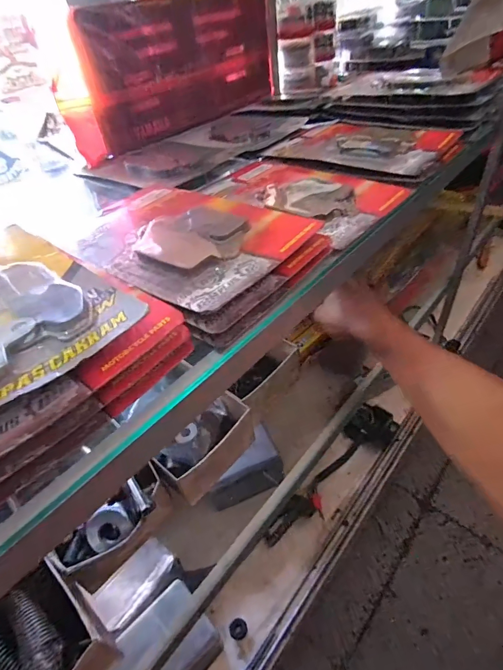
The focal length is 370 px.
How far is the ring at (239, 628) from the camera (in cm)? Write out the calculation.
Endpoints: (238, 617), (238, 641)
Actual span ≈ 3.0 cm
Span in the image = 641 − 617 = 24 px
Distance = focal length × actual span / span in the image = 370 × 3.0 / 24 = 46.2 cm
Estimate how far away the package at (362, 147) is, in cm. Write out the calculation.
Endpoints: (269, 148), (449, 159)
Actual span ≈ 18.4 cm
Span in the image = √((449 − 269)² + (159 − 148)²) = 180 px
Distance = focal length × actual span / span in the image = 370 × 18.4 / 180 = 37.8 cm
